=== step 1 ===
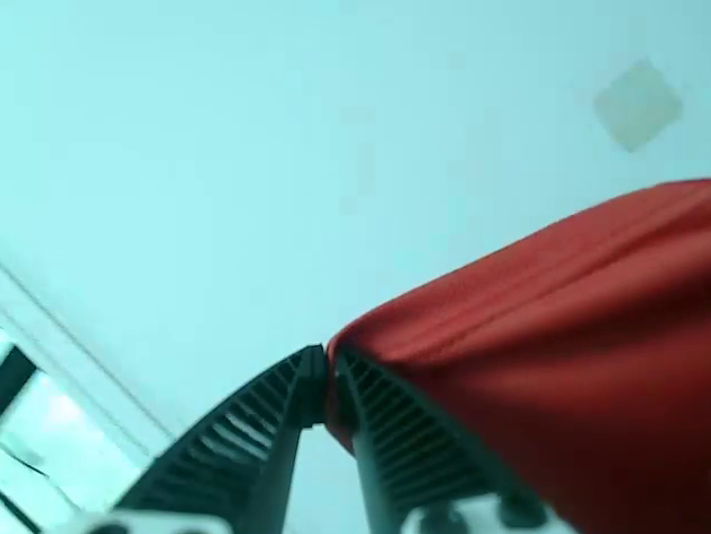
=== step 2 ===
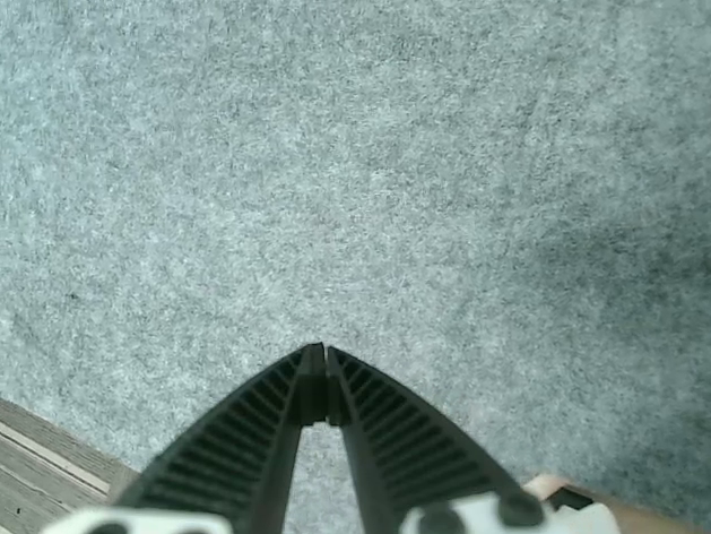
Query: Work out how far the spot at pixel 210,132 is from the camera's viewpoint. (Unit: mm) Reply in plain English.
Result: The spot at pixel 210,132 lies at roughly 274 millimetres from the camera.
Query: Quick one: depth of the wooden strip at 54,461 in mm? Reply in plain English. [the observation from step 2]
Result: The image puts the wooden strip at 54,461 at a depth of 1149 millimetres.
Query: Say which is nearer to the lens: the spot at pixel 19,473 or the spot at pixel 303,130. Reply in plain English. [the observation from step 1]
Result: Looking at the spot at pixel 19,473 and the spot at pixel 303,130, the camera sits closer to the spot at pixel 303,130.
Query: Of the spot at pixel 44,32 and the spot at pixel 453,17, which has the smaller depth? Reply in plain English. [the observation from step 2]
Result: Of the two, the spot at pixel 44,32 and the spot at pixel 453,17, the one nearest the camera is the spot at pixel 453,17.
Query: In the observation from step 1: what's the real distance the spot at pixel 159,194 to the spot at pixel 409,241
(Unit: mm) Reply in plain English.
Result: The distance from the spot at pixel 159,194 to the spot at pixel 409,241 is 234 millimetres.
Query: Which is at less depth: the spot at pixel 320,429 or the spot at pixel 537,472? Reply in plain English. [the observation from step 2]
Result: From the camera's viewpoint, the closer of the spot at pixel 320,429 and the spot at pixel 537,472 is the spot at pixel 537,472.
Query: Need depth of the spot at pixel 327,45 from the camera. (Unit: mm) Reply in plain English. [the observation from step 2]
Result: The spot at pixel 327,45 lies at roughly 255 millimetres from the camera.
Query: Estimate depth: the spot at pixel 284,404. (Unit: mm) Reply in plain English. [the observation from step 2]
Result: The distance between the camera and the spot at pixel 284,404 comes out to 106 millimetres.
